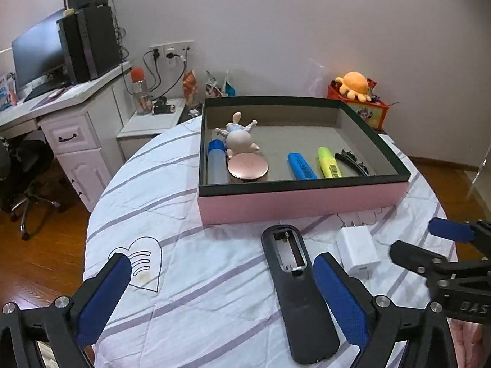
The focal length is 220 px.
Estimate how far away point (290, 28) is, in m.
0.90
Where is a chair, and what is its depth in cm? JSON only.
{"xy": [33, 158], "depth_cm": 99.4}
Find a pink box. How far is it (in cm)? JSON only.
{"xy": [298, 202], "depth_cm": 23.5}
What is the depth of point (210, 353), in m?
0.15
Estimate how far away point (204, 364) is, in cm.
14.4
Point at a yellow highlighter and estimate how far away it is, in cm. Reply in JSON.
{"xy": [329, 166], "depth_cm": 28.7}
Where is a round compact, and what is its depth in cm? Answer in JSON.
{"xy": [247, 168], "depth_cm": 23.8}
